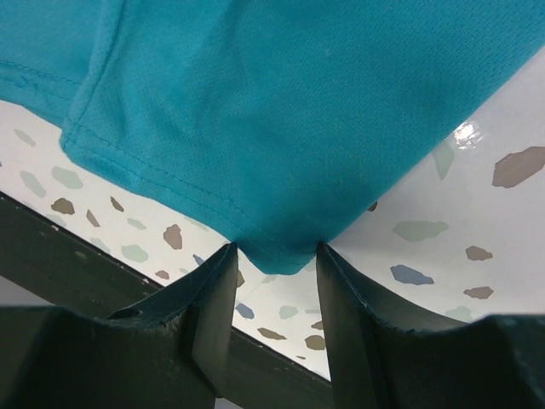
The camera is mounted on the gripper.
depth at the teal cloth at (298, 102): 4 inches.
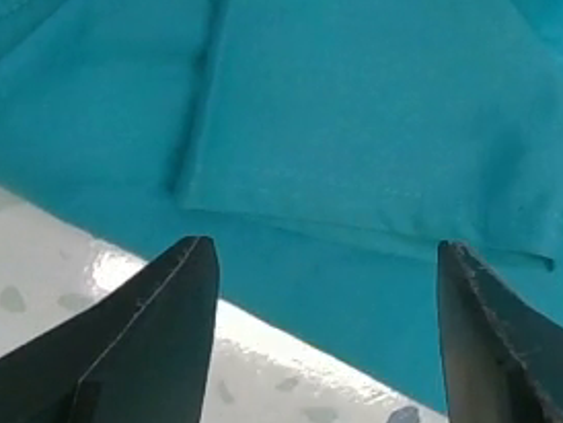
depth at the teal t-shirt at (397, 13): 11 inches.
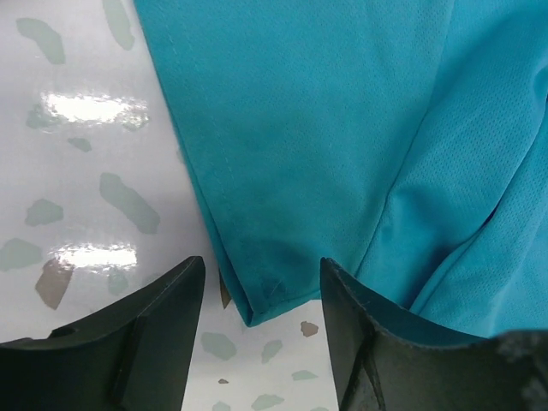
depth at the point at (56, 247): 5 inches.
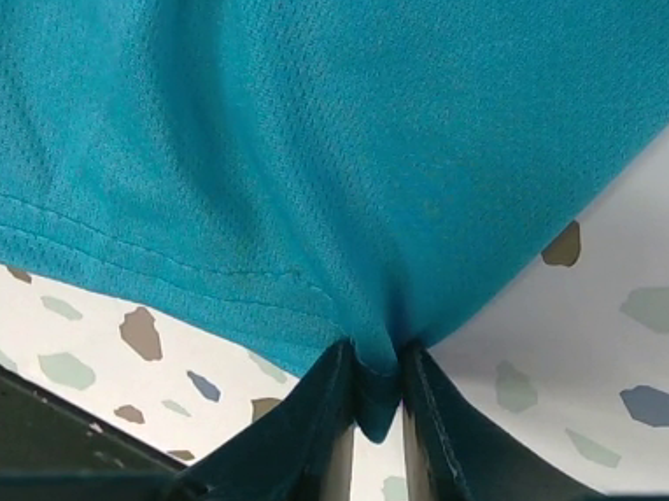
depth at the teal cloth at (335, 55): 4 inches.
